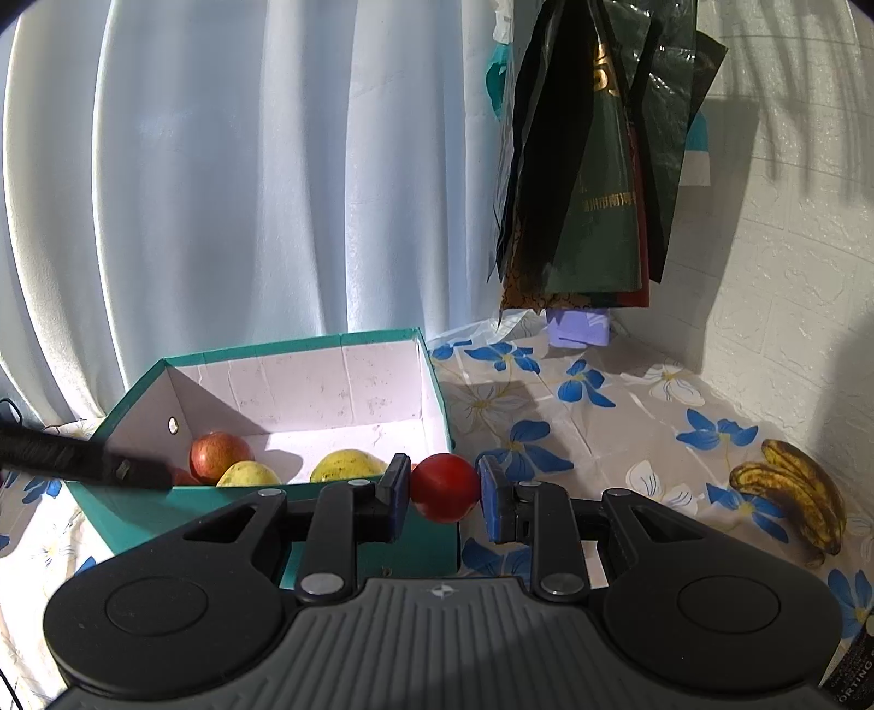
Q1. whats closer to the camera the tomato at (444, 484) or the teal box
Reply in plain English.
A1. Out of the tomato at (444, 484) and the teal box, closest to the camera is the tomato.

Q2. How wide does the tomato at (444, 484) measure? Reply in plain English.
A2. From the image, the width of the tomato at (444, 484) is estimated at 2.2 centimeters.

